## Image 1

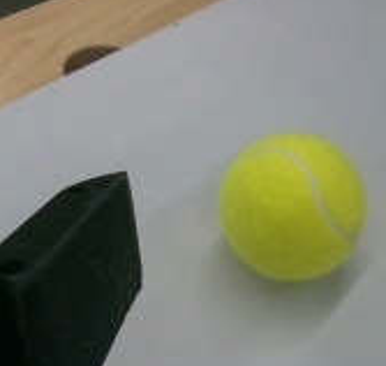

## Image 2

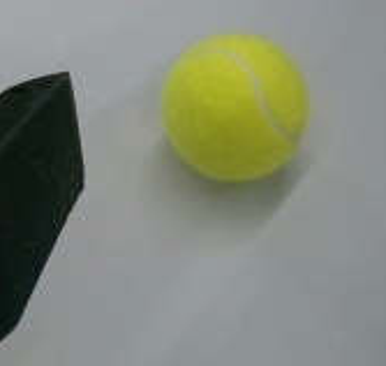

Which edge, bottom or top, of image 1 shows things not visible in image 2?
top
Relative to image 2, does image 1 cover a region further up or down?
up
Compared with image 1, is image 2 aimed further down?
yes
